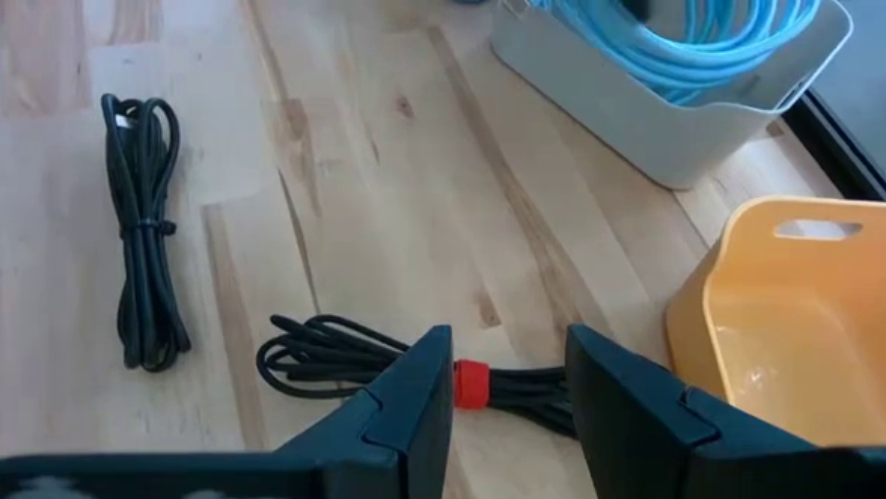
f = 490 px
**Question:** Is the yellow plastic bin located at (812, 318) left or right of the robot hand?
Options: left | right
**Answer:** right

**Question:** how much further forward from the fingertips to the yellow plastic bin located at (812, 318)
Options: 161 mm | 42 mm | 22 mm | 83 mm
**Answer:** 161 mm

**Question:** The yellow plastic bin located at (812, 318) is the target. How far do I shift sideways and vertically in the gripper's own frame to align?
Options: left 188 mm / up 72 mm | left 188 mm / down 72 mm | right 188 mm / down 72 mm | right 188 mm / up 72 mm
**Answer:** right 188 mm / down 72 mm

